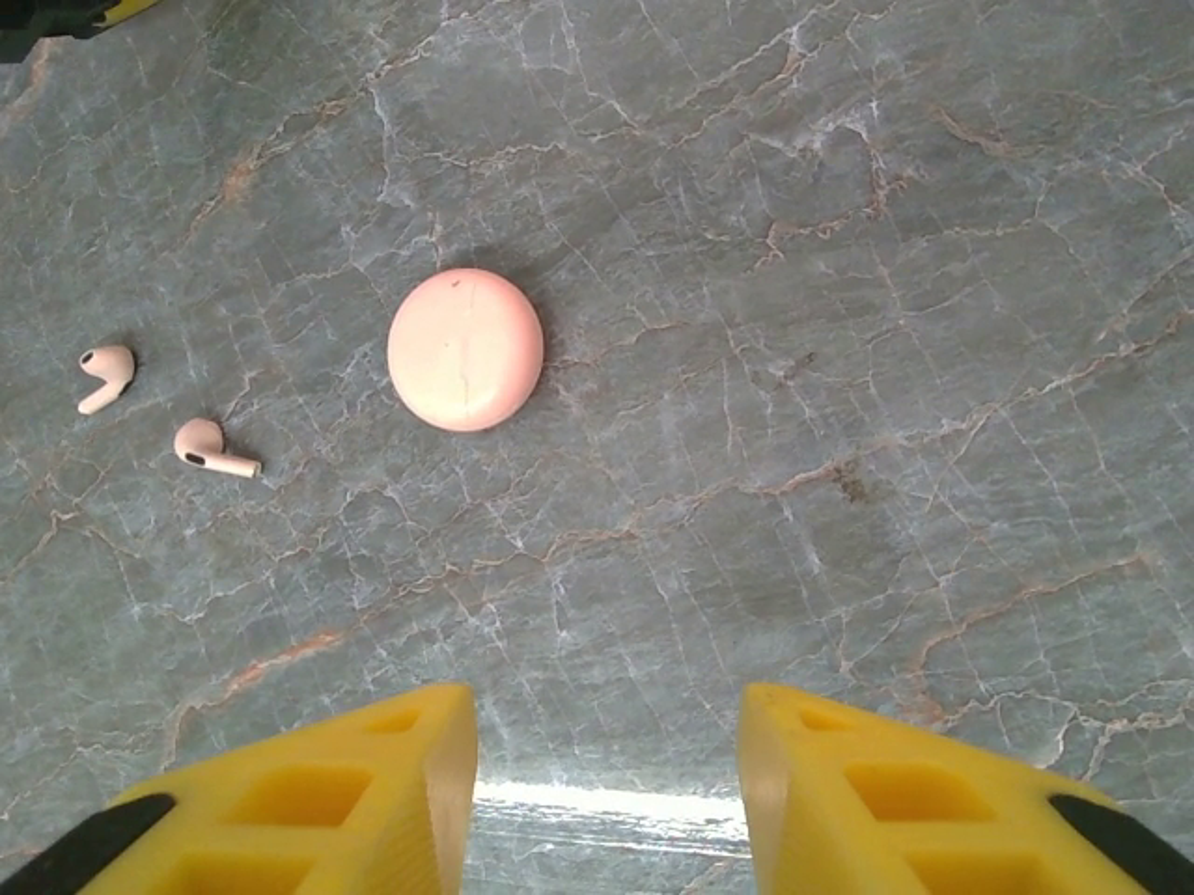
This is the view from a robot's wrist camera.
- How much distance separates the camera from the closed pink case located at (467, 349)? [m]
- Its depth is about 0.212 metres.
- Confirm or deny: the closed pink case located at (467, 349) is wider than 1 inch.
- yep
